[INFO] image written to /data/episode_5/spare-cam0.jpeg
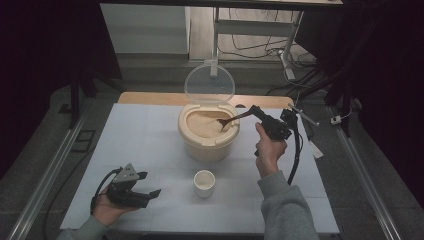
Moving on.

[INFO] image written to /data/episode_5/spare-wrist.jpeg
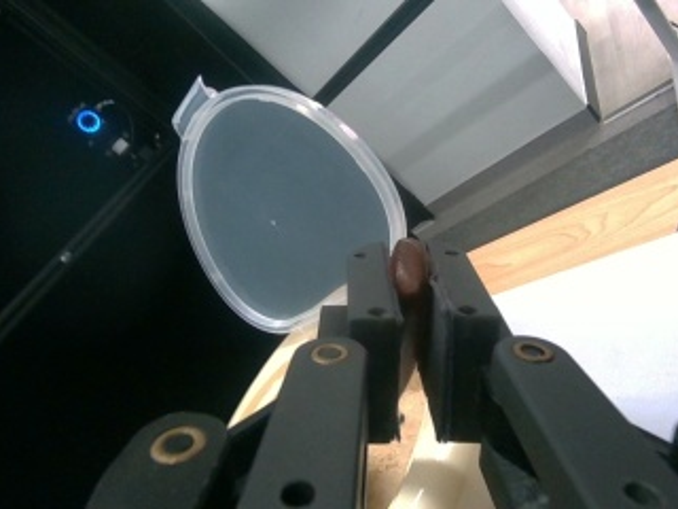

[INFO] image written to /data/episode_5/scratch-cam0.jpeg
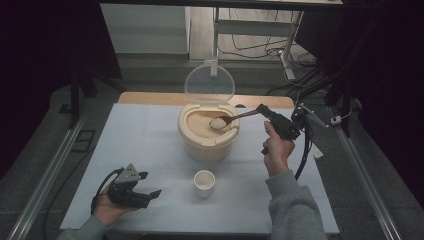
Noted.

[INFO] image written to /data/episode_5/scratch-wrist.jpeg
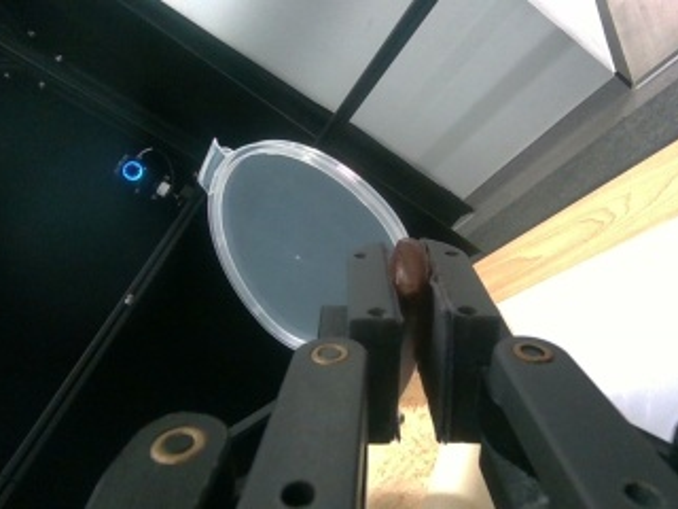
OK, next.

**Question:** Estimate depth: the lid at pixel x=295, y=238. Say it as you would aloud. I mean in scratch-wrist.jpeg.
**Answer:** twenty-seven centimetres

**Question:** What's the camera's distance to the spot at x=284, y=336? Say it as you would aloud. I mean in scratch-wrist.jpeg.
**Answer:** thirty-three centimetres

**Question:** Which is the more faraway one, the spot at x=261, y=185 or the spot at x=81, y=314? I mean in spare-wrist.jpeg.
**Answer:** the spot at x=81, y=314

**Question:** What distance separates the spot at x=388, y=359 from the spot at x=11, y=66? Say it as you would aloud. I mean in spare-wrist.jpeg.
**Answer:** one hundred fifty-two centimetres

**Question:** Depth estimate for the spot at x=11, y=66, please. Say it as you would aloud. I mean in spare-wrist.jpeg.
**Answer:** one hundred twenty-three centimetres

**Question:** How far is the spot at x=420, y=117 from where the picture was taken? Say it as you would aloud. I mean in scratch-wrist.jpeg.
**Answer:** one hundred seventy-nine centimetres

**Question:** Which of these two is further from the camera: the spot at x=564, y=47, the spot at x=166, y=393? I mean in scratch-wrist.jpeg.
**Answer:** the spot at x=564, y=47

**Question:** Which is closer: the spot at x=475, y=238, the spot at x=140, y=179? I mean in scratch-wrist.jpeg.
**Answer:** the spot at x=140, y=179

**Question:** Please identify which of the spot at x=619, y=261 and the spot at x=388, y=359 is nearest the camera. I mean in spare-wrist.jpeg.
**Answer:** the spot at x=388, y=359

